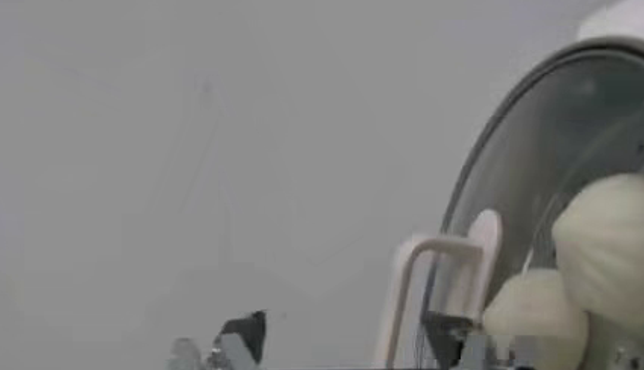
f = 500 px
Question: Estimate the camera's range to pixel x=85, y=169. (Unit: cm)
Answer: 55.2cm

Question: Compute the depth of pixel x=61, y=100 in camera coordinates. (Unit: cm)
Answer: 55.3cm

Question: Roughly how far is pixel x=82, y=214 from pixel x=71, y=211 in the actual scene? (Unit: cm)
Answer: 1.2cm

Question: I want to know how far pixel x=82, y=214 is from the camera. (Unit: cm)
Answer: 55.1cm

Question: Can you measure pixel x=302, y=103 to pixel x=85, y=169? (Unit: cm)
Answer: 25.2cm

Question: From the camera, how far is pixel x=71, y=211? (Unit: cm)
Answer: 55.0cm

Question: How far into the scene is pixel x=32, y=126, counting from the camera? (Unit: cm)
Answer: 55.1cm

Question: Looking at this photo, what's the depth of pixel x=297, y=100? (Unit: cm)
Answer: 55.9cm

